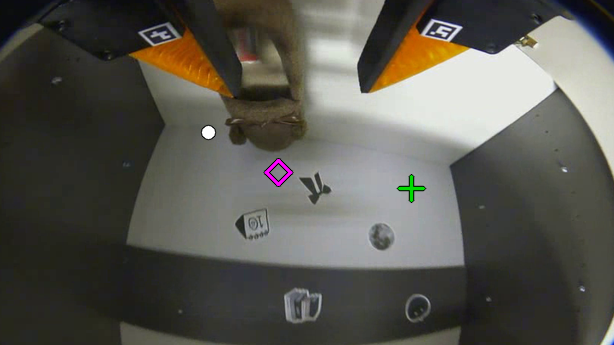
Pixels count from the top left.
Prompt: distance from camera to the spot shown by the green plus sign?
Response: 364 mm

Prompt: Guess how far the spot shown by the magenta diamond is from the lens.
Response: 331 mm

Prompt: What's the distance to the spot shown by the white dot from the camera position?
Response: 342 mm

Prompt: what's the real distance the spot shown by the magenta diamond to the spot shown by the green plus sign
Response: 213 mm

